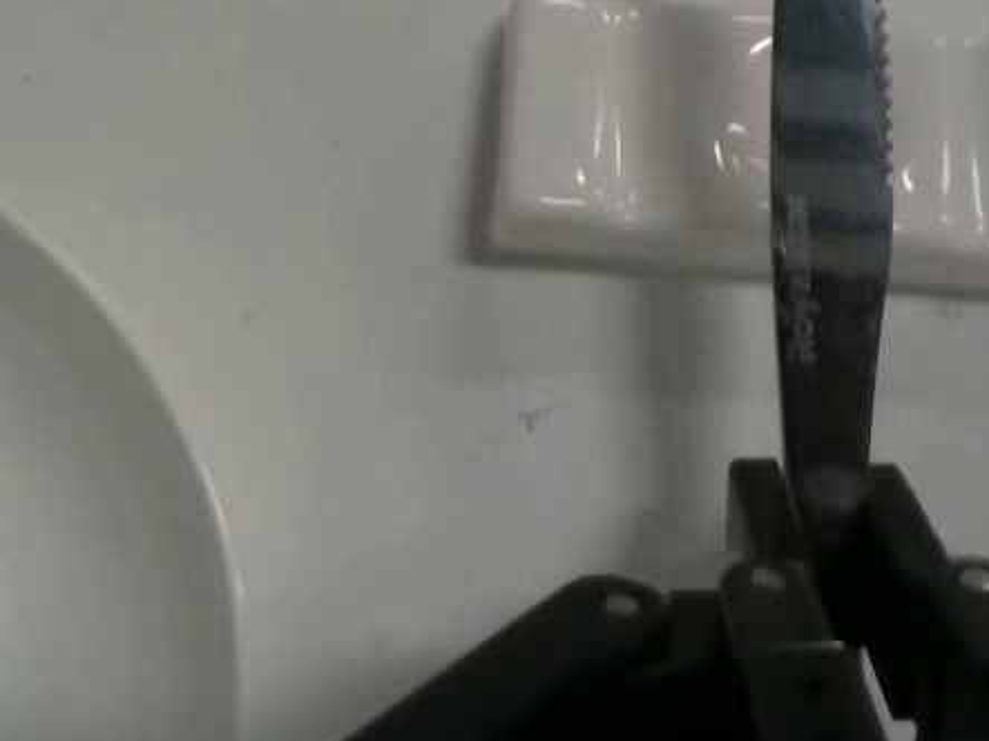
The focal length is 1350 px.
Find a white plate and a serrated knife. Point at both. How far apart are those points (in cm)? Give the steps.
White plate: at (25, 545), depth ≈ 21.0 cm
Serrated knife: at (831, 210), depth ≈ 16.6 cm
Difference in the image plane ≈ 12.6 cm
Depth difference = 21.0 − 16.6 = 4.4 cm
Total distance = √(difference in the image plane² + depth difference²) = √(12.6² + 4.4²) = 13.3 cm
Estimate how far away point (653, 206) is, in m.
0.219
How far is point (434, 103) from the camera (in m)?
0.235
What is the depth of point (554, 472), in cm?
22.7
